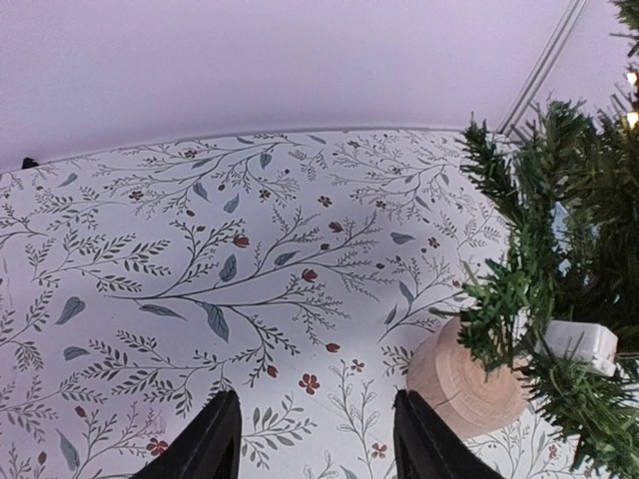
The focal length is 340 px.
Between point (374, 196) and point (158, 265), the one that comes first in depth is point (158, 265).
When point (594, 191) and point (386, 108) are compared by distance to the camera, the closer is point (594, 191).
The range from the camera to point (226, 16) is 33 cm.
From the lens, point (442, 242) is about 41 cm away.
